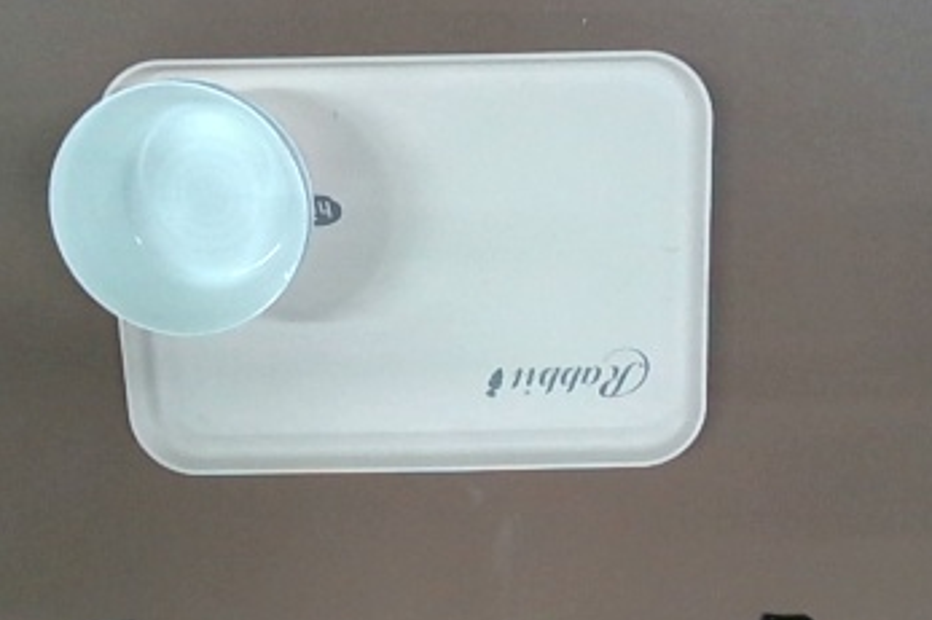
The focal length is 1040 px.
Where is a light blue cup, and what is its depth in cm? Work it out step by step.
Location: (181, 186)
Edges: (49, 208), (310, 208)
Size in the image = 310 − 49 = 261 px
Physical size ≈ 11.8 cm
Distance from the camera = focal length × physical size ÷ size in the image = 1040 × 11.8 ÷ 261 = 47.0 cm
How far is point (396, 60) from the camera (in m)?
0.522
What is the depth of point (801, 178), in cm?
53.8
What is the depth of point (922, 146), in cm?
53.5
